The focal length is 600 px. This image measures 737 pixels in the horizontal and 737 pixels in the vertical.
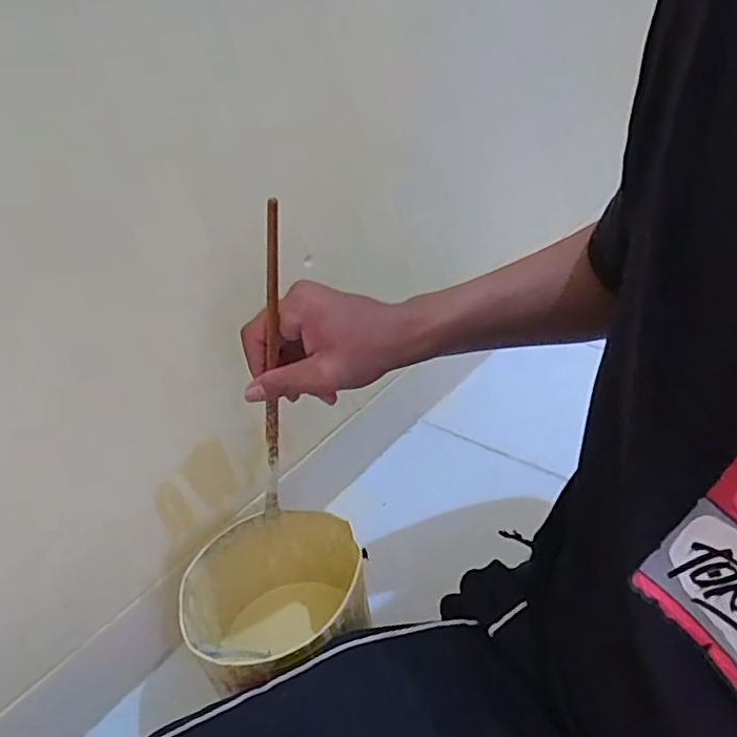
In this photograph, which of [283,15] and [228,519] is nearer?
[283,15]

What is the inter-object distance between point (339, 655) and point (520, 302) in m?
0.281

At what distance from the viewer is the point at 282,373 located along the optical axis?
425 millimetres

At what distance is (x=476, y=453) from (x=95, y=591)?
0.470m

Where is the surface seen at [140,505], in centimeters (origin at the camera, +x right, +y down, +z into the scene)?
(-20.2, 12.2, 53.1)

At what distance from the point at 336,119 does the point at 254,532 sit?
419 millimetres

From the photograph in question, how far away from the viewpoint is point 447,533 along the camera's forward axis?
688mm

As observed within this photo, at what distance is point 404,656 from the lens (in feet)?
1.277

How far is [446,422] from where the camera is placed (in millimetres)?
823

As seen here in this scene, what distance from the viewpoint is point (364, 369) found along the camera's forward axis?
424 mm

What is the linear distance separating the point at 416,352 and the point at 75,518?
316 mm

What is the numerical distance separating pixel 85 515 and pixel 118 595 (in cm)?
8.7

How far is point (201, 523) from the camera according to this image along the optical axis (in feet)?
1.885

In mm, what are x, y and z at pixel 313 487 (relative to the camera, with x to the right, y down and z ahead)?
(-76, 169, 839)

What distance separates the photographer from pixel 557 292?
45.1 cm

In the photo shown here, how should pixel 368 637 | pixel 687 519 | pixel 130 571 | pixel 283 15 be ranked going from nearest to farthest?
pixel 687 519 < pixel 368 637 < pixel 283 15 < pixel 130 571

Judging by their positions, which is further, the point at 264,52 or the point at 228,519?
the point at 228,519

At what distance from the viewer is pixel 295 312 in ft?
1.337

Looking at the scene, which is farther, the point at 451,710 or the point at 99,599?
the point at 99,599

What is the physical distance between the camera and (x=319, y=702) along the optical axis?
36.3 centimetres

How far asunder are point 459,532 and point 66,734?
433 millimetres

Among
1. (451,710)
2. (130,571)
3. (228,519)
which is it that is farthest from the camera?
(228,519)

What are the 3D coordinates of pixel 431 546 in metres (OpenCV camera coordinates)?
(0.073, 0.205, 0.677)
